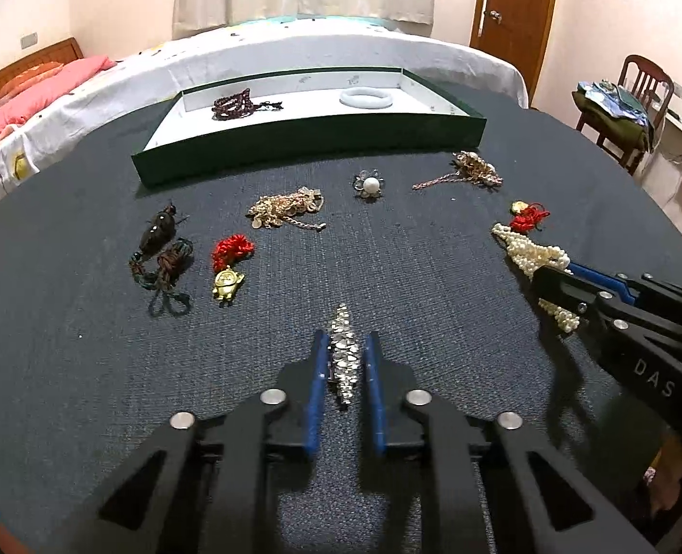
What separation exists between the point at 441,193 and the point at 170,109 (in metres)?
0.32

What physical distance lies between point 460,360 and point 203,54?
0.66 meters

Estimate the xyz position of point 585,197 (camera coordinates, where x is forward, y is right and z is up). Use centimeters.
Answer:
(22.5, 25.7, 8.2)

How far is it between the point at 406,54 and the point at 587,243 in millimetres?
539

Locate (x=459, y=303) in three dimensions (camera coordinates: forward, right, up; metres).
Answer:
(0.144, 0.061, -0.014)

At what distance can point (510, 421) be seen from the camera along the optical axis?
6.2 cm

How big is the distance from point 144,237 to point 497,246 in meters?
0.23

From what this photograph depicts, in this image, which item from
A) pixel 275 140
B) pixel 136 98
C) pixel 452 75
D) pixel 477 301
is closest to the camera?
pixel 477 301

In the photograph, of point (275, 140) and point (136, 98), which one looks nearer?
point (275, 140)

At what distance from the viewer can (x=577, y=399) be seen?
0.346 feet

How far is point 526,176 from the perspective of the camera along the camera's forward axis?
0.777 feet

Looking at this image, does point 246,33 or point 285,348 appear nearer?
point 285,348

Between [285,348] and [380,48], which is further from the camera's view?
[380,48]

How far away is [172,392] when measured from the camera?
0.362ft

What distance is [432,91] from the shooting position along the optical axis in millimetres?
309

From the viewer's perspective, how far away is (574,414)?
0.330ft

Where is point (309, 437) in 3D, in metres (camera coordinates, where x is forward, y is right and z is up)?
(0.066, -0.008, -0.040)

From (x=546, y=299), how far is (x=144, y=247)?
237mm

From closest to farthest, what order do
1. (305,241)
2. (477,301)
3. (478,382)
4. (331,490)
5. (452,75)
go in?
1. (331,490)
2. (478,382)
3. (477,301)
4. (305,241)
5. (452,75)

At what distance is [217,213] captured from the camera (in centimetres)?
18.6

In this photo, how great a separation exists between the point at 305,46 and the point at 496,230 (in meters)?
0.53

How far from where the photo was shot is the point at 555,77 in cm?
158.6

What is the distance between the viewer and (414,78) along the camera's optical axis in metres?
0.34
